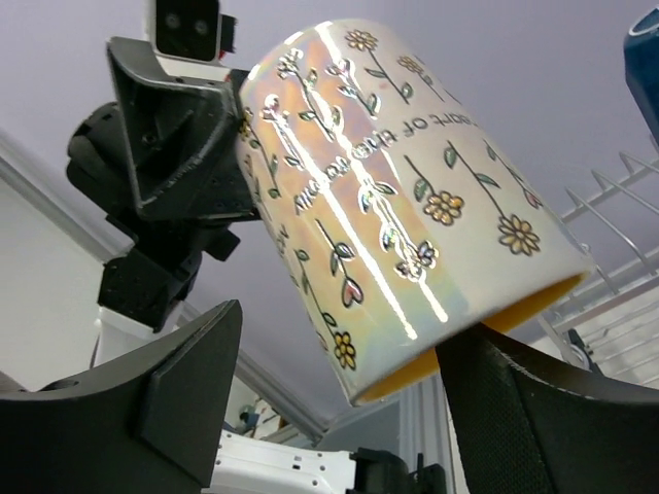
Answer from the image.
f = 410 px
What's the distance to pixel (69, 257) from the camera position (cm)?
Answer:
Roughly 270.7 centimeters from the viewpoint.
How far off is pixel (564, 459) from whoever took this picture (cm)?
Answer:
Estimated at 6.3 centimeters.
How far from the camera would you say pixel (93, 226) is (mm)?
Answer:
695 millimeters.
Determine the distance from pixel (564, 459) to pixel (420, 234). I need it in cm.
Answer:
Roughly 5.2 centimeters.
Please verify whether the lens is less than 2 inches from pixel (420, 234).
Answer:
No
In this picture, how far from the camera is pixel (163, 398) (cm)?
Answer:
8.5 centimeters or so.
